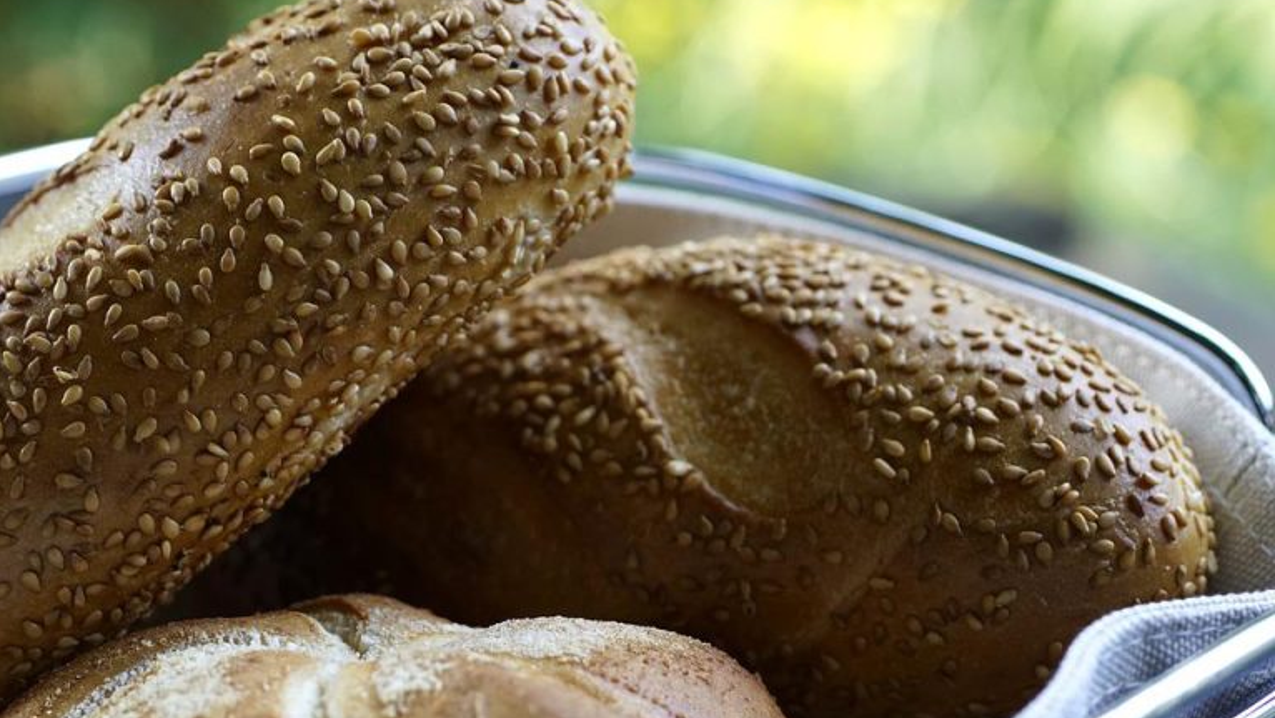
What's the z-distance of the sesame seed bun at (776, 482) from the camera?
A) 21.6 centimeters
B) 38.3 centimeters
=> B)
